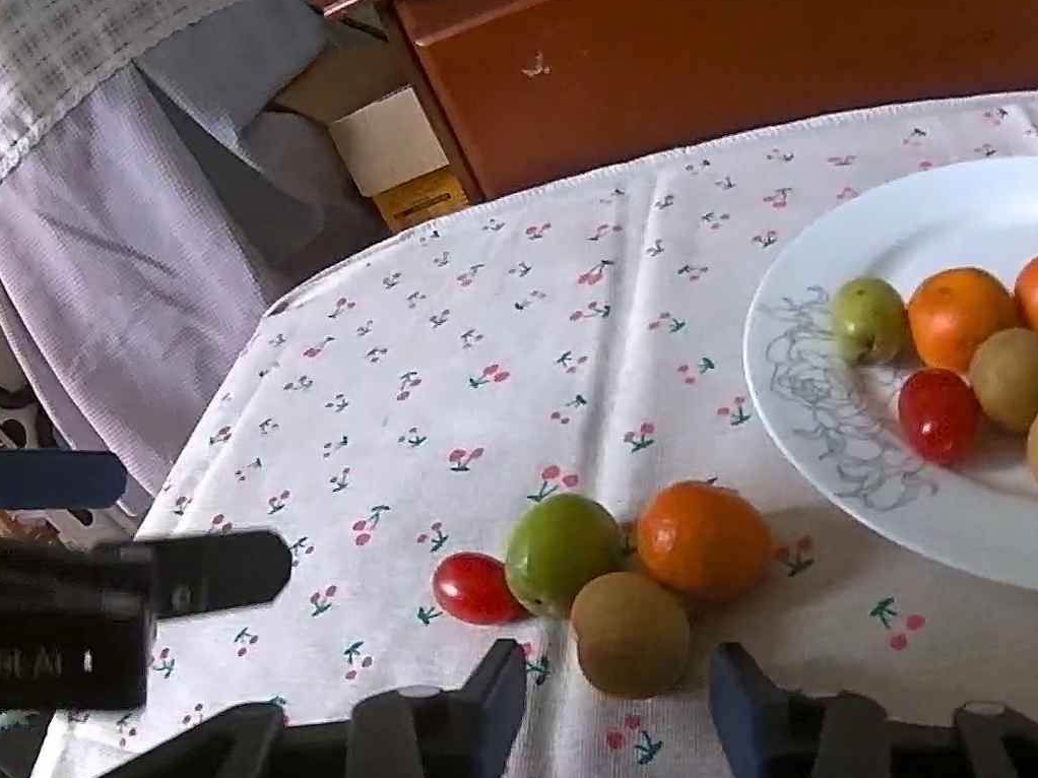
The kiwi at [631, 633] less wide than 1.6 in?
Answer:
Yes
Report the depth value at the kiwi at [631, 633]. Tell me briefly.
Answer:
The kiwi at [631, 633] sits 16.4 cm from the camera.
